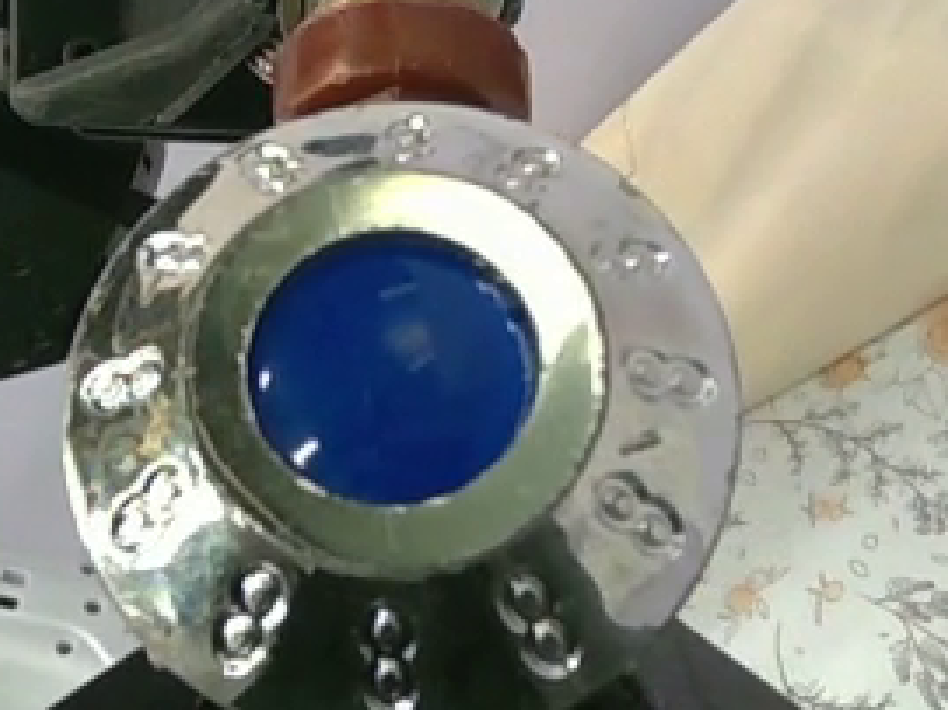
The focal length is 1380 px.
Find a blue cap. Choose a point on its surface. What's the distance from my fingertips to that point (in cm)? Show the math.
Where the fingertips would meet: at (429, 540), depth ≈ 14.9 cm
Blue cap: at (397, 355), depth ≈ 8.7 cm
Ahead = object depth − fingertip depth = 8.7 − 14.9 = -6.2 cm
Right of the fingertips ≈ -0.2 cm
Down from the fingertips ≈ -1.9 cm
Straight-line distance = √(ahead² + right² + down²) = √((-6.2)² + (-0.2)² + (-1.9)²) = 6.5 cm
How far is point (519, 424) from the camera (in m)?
0.09
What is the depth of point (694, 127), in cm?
65.5
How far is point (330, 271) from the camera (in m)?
0.09
